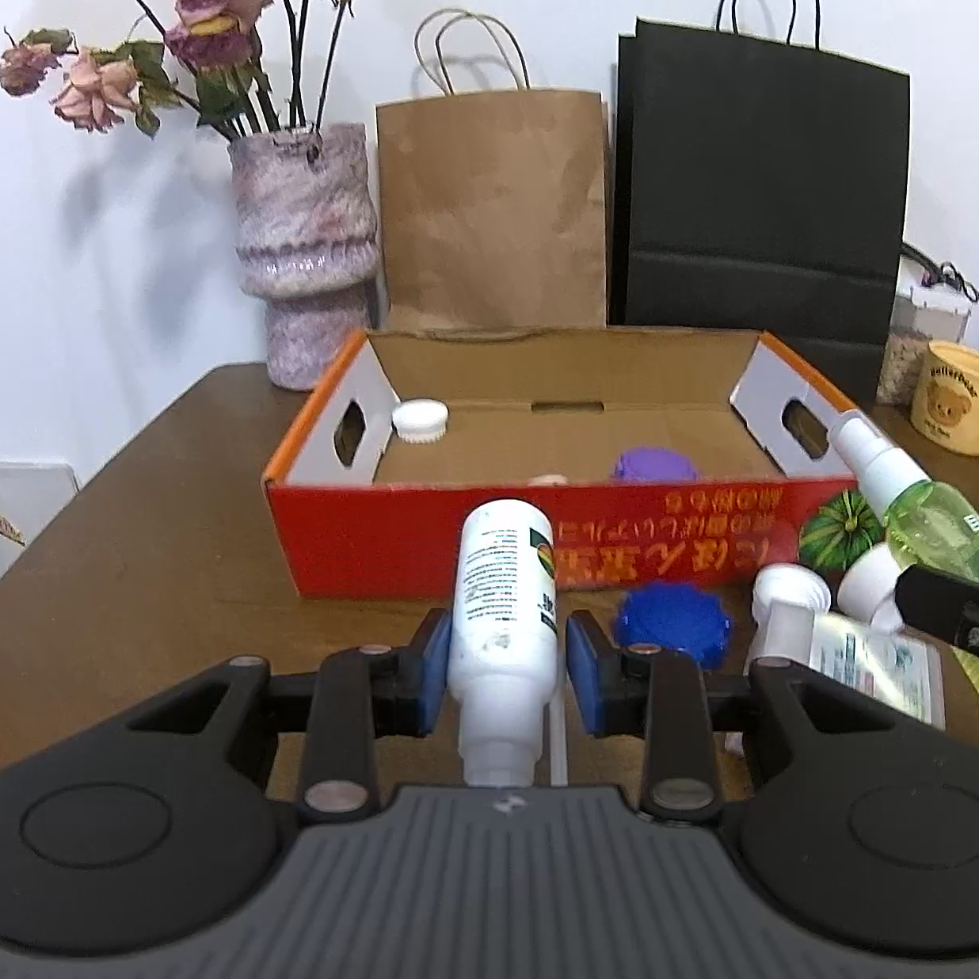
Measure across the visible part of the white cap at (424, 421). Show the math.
True span ≈ 4.3 cm
Edge pixels: (391, 421), (448, 421)
Apparent span = 448 - 391 = 57 px
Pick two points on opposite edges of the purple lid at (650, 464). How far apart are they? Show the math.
True span ≈ 5.1 cm
Edge pixels: (615, 464), (693, 464)
Apparent span = 693 - 615 = 78 px
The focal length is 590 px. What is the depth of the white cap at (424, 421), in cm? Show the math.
Depth = focal length * true span / apparent span = 590 * 4.3 / 57 = 44.5 cm
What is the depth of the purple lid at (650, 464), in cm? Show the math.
Depth = focal length * true span / apparent span = 590 * 5.1 / 78 = 38.6 cm
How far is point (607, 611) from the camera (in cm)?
28.6
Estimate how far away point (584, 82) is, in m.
0.47
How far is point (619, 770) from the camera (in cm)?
21.0
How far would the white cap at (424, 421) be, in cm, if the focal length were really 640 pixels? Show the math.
Depth = focal length * true span / apparent span = 640 * 4.3 / 57 = 48.3 cm
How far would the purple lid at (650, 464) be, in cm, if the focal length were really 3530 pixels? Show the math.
Depth = focal length * true span / apparent span = 3530 * 5.1 / 78 = 230.8 cm
